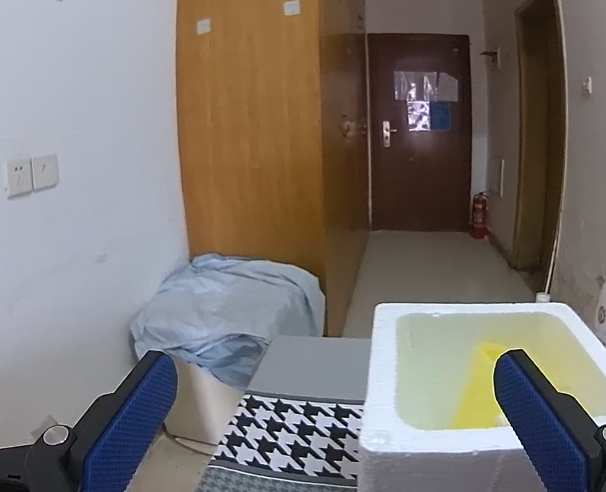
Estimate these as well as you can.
Input: How far is the point at (313, 305) from where the picture was taken (meters)?
Output: 1.43 m
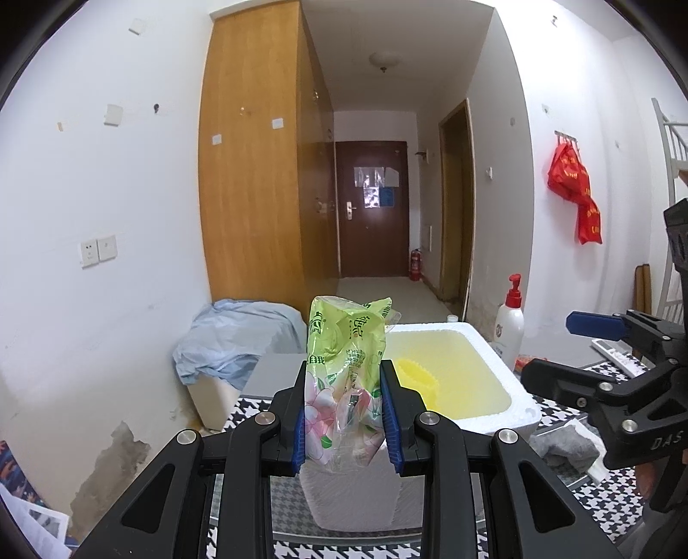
Input: How far is the point at (446, 495) from where the picture was taken (meters)?
Output: 0.05 m
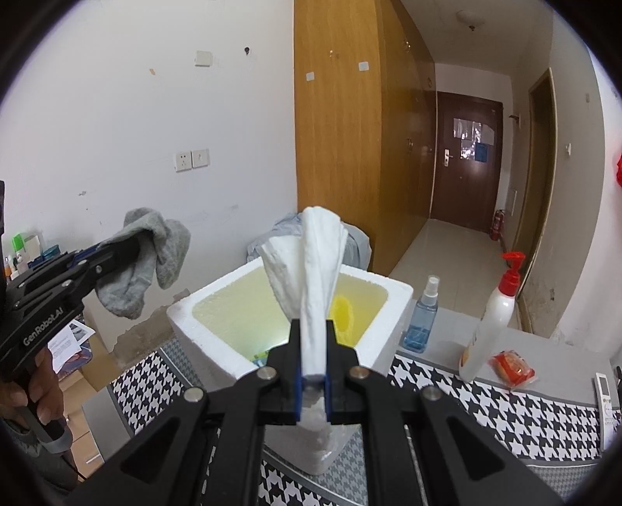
Input: How far is the point at (362, 303) from where the picture was taken (meters)?
Output: 0.25 m
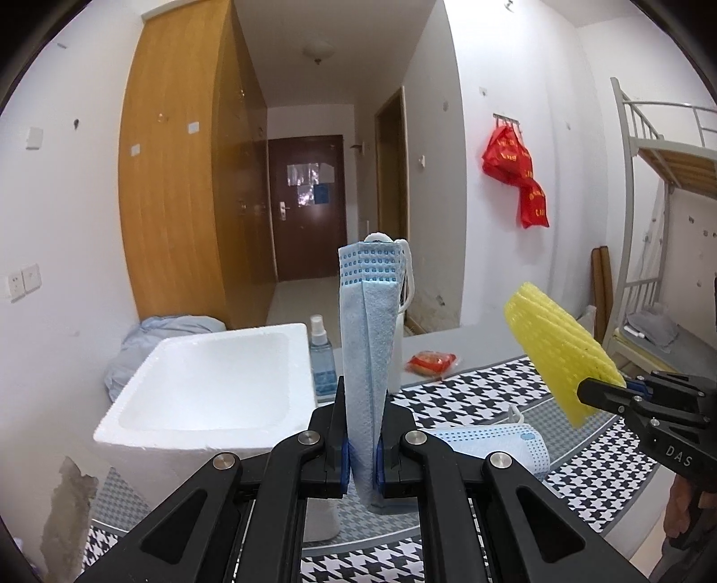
Input: How far is the point at (391, 121) from where the picture was taken (meters)?
Output: 2.26 m
